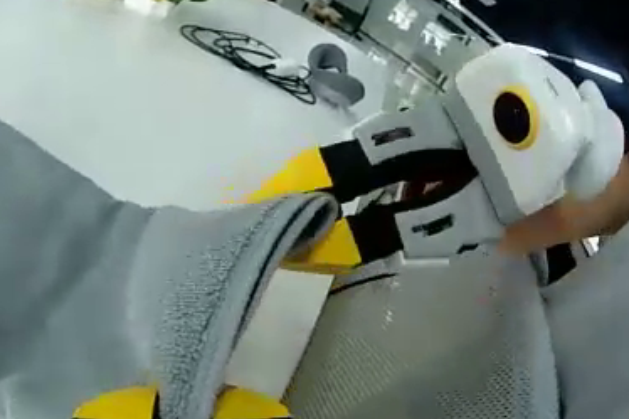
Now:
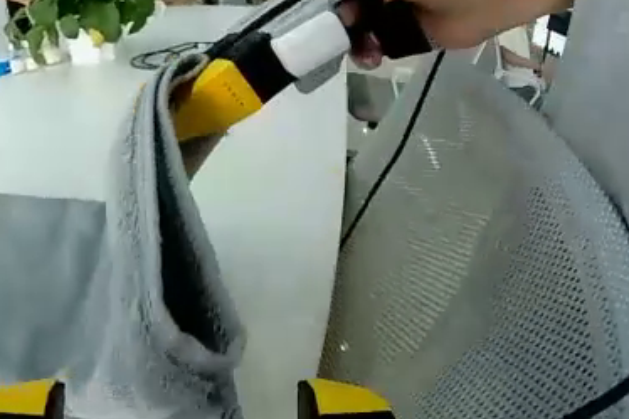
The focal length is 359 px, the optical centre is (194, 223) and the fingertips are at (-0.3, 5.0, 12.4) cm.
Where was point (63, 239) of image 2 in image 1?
[59, 220]
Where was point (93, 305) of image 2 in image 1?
[70, 318]
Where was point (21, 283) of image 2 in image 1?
out of view
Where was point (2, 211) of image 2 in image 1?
[5, 152]
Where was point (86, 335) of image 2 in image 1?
[50, 349]
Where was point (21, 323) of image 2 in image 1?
out of view
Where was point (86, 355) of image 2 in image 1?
[43, 375]
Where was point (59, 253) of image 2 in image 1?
[50, 235]
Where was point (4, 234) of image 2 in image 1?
out of view
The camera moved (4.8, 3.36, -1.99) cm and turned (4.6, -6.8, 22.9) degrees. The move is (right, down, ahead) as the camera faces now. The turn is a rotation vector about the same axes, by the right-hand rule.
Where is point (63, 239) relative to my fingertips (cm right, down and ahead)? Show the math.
Match in image 1: (59, 220)
Lens distortion: small
Without the rotation = (59, 220) rotated by (-4.6, 6.8, -22.9) degrees = (119, 291)
Shift in x = 119 - 63 = 56 px
Pixels from centre = 119 - 194 = -75 px
Depth = (focal length * move right - pixels from centre * move ahead) / shift = (359 * 4.8 - (-75) * (-1.99)) / 56 = (1723.2 - 149.25) / 56 = 1573.95 / 56 = 28.1 cm
Right of the camera: about -10.8 cm
Down from the camera: about 1.3 cm
Offset = (right, down, depth) - fingertips = (-10.8, 1.3, 28.1) - (-0.3, 5.0, 12.4) = (-10.5, -3.7, 15.7) cm
Would the fingertips close on that exact spot? no
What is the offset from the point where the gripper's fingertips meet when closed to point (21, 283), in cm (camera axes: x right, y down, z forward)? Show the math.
Match in image 1: out of view, so can't triangulate
Estimated depth: about 24.8 cm
Right of the camera: about -13.3 cm
Down from the camera: about 4.6 cm
Offset = (right, down, depth) - fingertips = (-13.3, 4.6, 24.8) - (-0.3, 5.0, 12.4) = (-13.0, -0.4, 12.4) cm
Would the fingertips close on that exact spot? no
